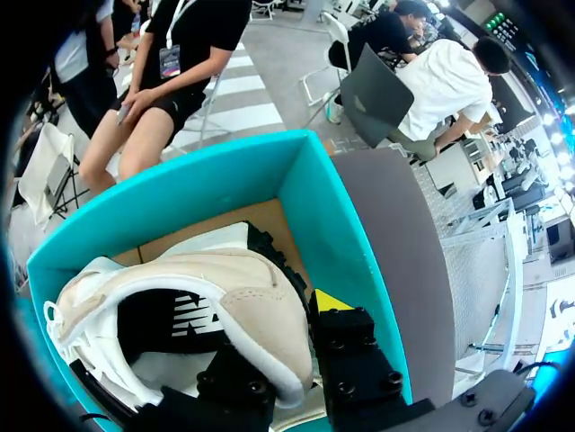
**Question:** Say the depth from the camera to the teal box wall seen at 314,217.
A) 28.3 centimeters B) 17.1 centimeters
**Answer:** B) 17.1 centimeters

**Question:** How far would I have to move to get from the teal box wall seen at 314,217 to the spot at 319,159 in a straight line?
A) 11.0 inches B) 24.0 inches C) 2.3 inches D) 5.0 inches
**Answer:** C) 2.3 inches

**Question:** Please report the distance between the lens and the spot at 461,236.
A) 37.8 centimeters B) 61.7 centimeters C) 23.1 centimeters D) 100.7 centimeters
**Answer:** D) 100.7 centimeters

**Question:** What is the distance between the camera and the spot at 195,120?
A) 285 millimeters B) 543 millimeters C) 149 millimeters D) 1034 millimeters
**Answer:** D) 1034 millimeters

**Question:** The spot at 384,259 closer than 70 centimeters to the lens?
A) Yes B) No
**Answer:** A) Yes

